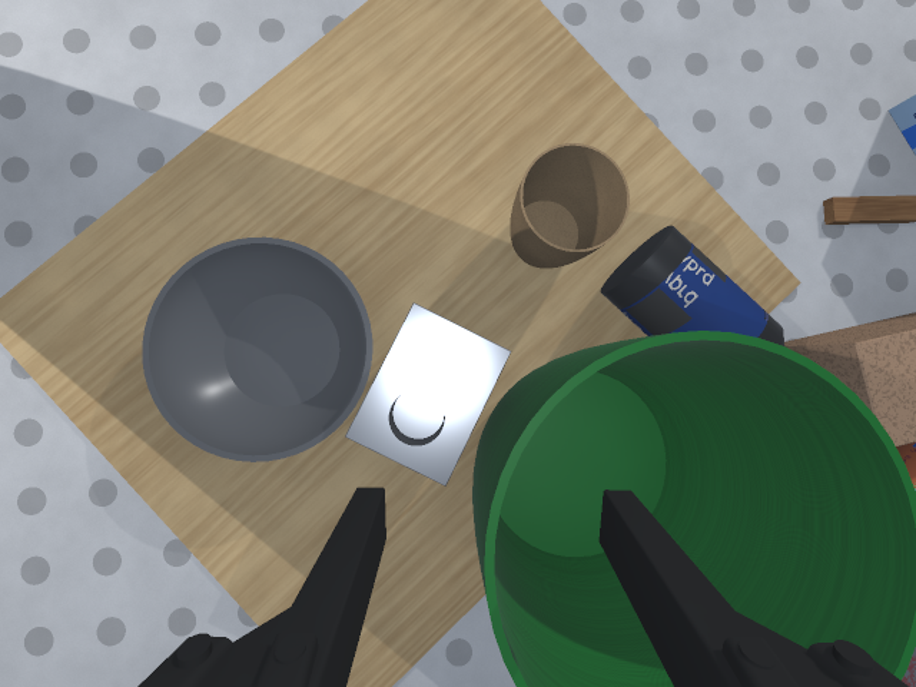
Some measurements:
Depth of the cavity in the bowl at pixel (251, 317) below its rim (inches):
1.3
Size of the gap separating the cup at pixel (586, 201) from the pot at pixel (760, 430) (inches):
2.0
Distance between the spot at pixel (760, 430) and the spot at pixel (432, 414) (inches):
6.4
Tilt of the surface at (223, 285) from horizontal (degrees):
50
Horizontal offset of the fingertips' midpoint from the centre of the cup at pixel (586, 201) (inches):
5.7
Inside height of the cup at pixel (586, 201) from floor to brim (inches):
2.3
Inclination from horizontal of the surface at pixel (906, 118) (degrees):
90
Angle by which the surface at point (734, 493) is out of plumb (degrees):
7
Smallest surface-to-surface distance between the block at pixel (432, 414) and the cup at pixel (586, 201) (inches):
2.4
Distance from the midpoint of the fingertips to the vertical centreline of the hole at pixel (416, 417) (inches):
1.2
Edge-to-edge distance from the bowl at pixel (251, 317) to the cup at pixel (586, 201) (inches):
3.9
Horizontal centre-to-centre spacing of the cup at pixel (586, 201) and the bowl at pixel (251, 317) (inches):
7.6
